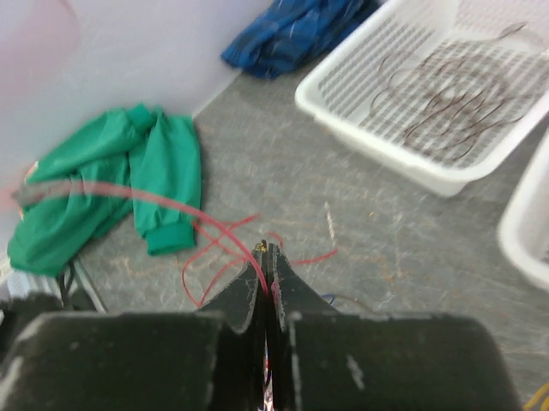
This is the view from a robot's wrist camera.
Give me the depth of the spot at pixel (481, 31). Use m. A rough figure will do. Approximately 0.51 metres
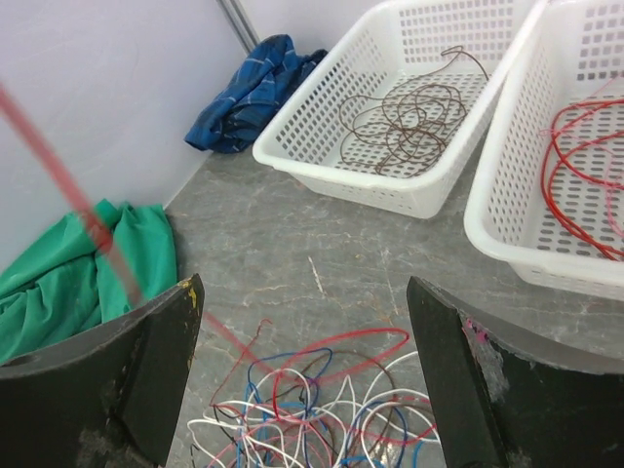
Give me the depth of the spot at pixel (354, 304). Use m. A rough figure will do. Approximately 0.42 metres
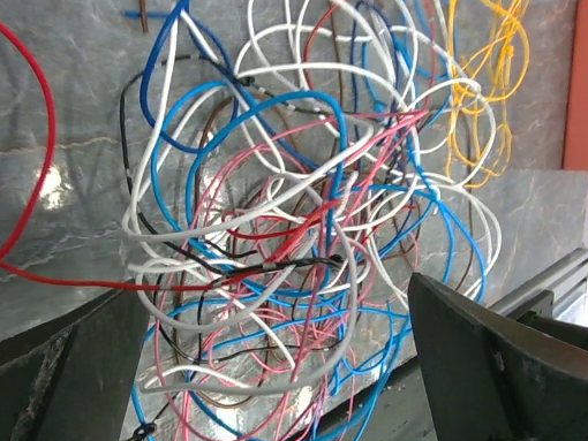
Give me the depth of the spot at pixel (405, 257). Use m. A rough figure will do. Approximately 0.30 metres
